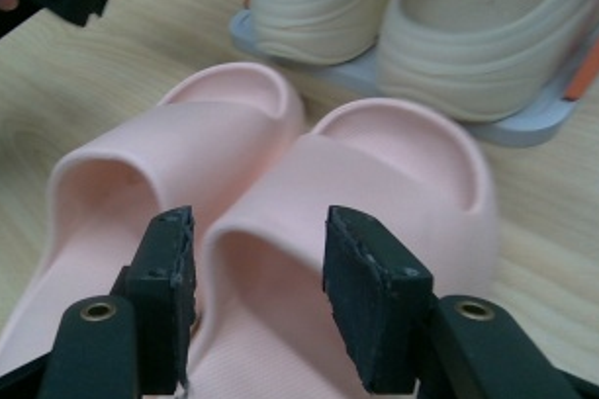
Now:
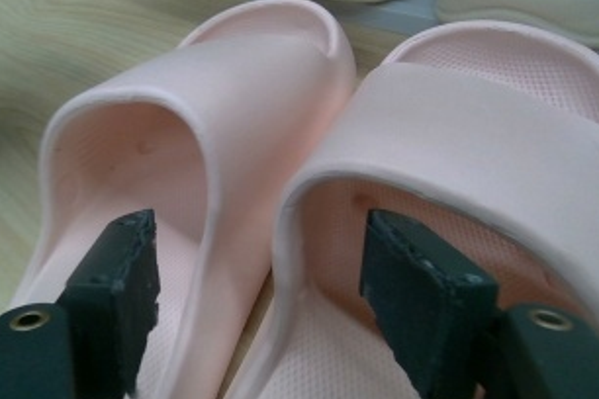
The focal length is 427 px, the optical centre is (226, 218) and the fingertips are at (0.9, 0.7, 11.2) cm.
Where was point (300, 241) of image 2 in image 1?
[223, 268]
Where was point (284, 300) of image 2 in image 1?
[212, 311]
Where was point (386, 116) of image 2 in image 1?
[288, 182]
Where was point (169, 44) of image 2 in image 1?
[163, 84]
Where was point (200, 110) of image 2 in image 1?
[158, 171]
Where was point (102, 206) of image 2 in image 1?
[96, 227]
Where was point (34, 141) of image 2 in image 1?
[47, 165]
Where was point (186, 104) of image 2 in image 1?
[149, 166]
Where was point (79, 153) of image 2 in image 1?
[78, 186]
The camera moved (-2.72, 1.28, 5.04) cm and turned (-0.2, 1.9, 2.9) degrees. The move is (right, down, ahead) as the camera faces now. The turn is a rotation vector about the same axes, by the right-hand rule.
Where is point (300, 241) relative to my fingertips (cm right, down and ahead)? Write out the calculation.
Match in image 1: (223, 268)
Lens distortion: small
Corrected for the turn = (223, 268) rotated by (0.2, -1.9, -2.9) degrees = (211, 267)
Parallax in x = 211 − 300 = -89 px
Pixels from centre = 211 − 226 = -15 px
Depth = (focal length × move right − pixels from centre × move ahead) / parallax = (427 × (-2.72) − (-15) × 5.04) / (-89) = (-1161.44 − (-75.6)) / (-89) = -1085.84 / (-89) = 12.2 cm
Right of the camera = (x − centre x) × depth / focal length = (300 − 226) × 12.2 / 427 = 2.1 cm
Down from the camera = (y − centre y) × depth / focal length = (241 − 218) × 12.2 / 427 = 0.7 cm
Offset = (right, down, depth) − fingertips = (2.1, 0.7, 12.2) − (0.9, 0.7, 11.2) = (1.2, 0.0, 1.0) cm
Between the fingers? maybe
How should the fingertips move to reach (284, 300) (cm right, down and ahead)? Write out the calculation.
Match in image 1: (212, 311)
Lens distortion: small
Corrected for the turn = (212, 311) rotated by (0.2, -1.9, -2.9) degrees = (203, 311)
Parallax in x = 203 − 284 = -81 px
Pixels from centre = 203 − 226 = -23 px
Depth = (focal length × move right − pixels from centre × move ahead) / parallax = (427 × (-2.72) − (-23) × 5.04) / (-81) = (-1161.44 − (-115.92)) / (-81) = -1045.52 / (-81) = 12.9 cm
Right of the camera = (x − centre x) × depth / focal length = (284 − 226) × 12.9 / 427 = 1.8 cm
Down from the camera = (y − centre y) × depth / focal length = (300 − 218) × 12.9 / 427 = 2.5 cm
Offset = (right, down, depth) − fingertips = (1.8, 2.5, 12.9) − (0.9, 0.7, 11.2) = (0.9, 1.8, 1.7) cm
Between the fingers? no
